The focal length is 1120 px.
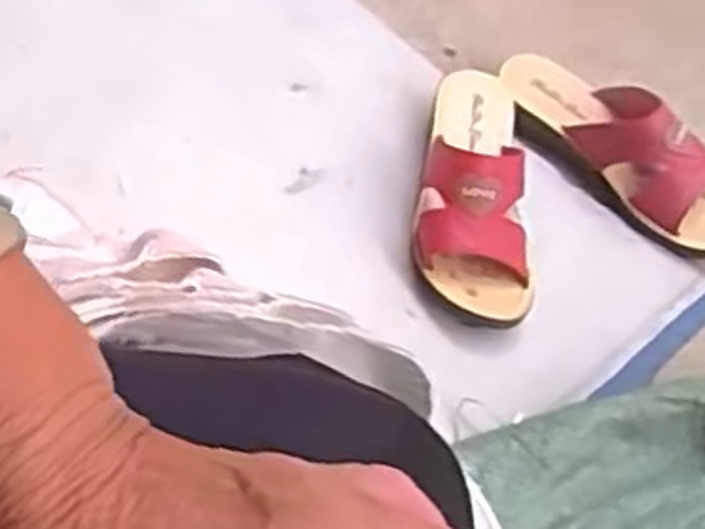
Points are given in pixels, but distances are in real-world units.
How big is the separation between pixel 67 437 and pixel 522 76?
759 mm

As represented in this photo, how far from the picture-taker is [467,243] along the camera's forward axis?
83.1 cm

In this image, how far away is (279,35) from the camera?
0.99 meters

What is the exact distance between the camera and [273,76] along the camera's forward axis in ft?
3.18

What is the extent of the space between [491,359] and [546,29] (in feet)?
1.12

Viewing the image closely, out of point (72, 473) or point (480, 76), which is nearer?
point (72, 473)

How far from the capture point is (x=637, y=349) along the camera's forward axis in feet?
2.89

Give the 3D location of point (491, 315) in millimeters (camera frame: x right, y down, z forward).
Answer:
(101, 38, 846)

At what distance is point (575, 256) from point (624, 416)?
6.37 inches

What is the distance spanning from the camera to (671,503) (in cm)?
80.4

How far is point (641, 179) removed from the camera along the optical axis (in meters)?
0.92

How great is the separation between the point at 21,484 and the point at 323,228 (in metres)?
0.66

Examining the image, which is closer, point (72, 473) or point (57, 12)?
point (72, 473)

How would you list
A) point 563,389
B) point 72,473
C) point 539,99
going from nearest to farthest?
point 72,473 → point 563,389 → point 539,99

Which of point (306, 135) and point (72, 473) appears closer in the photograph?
point (72, 473)

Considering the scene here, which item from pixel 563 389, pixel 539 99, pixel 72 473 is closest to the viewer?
pixel 72 473

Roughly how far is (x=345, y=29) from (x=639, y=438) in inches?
17.01

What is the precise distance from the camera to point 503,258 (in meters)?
0.85

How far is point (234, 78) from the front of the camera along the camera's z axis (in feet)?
3.17

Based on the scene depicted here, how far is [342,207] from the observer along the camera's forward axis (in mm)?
909

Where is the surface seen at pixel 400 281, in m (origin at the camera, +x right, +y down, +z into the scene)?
(0.036, 0.013, 0.880)

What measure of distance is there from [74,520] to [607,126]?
2.409ft

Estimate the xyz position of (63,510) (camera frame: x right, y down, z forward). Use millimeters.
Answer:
(-66, 56, 250)
